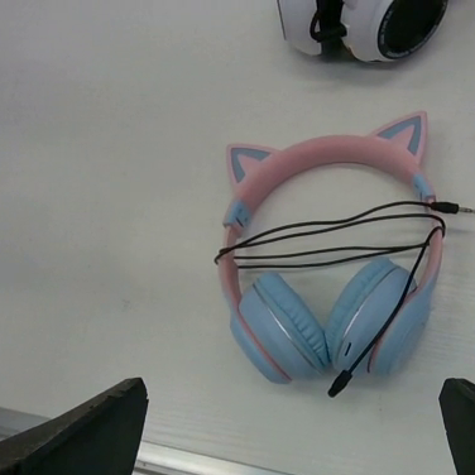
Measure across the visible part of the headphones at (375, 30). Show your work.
Real span ≈ 12.3 cm
Edge pixels: (283, 30), (433, 30)
Span in the image = 433 - 283 = 150 px
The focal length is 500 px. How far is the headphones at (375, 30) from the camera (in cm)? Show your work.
Distance from the camera = focal length · real span / span in the image = 500 · 12.3 / 150 = 41.0 cm
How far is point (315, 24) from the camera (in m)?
0.38
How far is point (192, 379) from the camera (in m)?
0.43
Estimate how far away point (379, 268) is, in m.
0.34
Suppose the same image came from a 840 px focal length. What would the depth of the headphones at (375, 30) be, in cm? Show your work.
Distance from the camera = focal length · real span / span in the image = 840 · 12.3 / 150 = 68.9 cm
